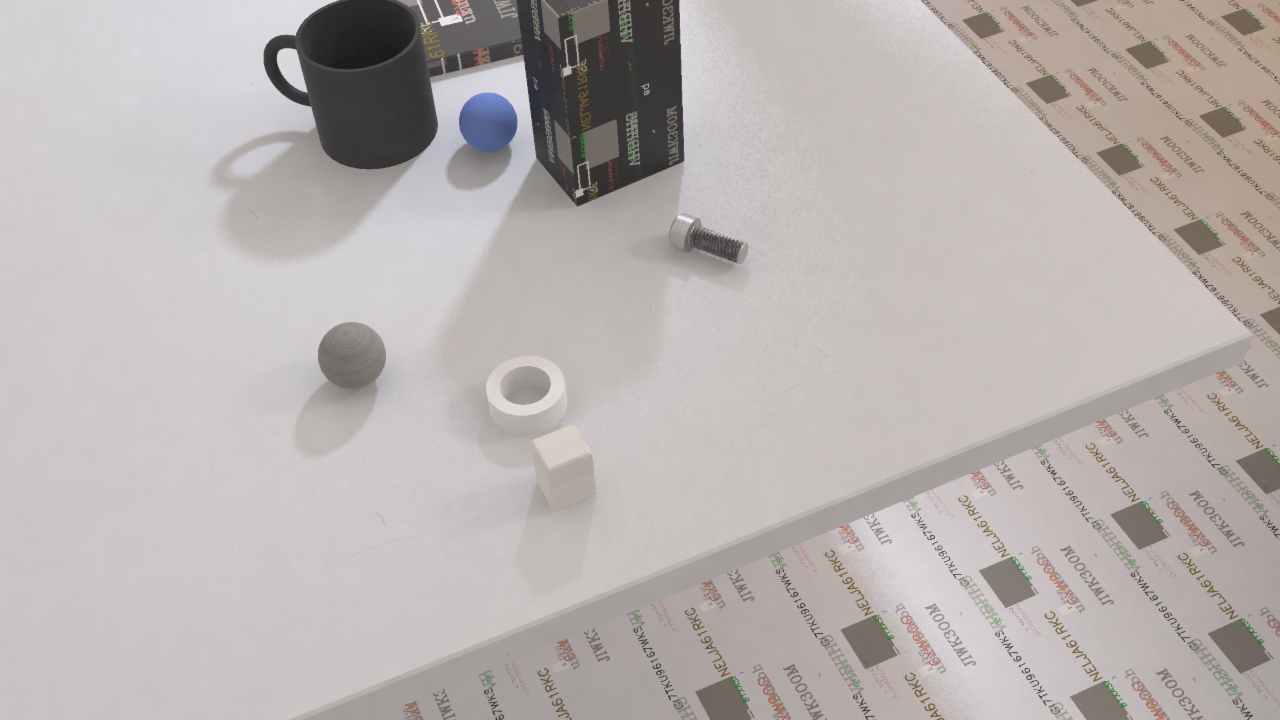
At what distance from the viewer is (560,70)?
40.22 inches

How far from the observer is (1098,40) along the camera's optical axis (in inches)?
90.09

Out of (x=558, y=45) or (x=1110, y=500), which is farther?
(x=1110, y=500)

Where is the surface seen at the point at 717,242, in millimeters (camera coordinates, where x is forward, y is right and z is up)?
(1051, 52, 79)

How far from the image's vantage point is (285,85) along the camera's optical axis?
1.161 metres

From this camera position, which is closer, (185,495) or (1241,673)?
(185,495)

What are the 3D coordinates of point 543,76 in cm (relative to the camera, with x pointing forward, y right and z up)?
(105.6, -6.5, 19.2)

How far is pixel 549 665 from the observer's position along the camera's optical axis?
163.3 centimetres

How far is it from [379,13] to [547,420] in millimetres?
367

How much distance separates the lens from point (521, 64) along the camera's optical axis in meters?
1.220

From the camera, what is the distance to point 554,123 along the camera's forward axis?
107.6 centimetres

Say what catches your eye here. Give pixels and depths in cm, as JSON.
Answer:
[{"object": "block", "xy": [563, 467], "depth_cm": 90.4}]

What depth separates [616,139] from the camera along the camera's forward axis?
42.66 inches

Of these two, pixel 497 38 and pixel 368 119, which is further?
pixel 497 38

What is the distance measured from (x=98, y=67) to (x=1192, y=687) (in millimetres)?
1190

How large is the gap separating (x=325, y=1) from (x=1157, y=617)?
1042 millimetres

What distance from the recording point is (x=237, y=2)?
1293 mm

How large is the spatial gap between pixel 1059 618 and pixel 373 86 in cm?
95.5
